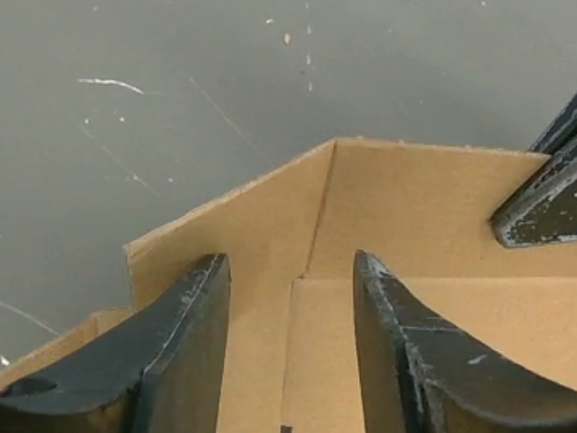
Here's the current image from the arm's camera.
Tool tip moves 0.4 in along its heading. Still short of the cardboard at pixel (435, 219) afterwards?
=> Yes
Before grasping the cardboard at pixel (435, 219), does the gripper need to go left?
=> No
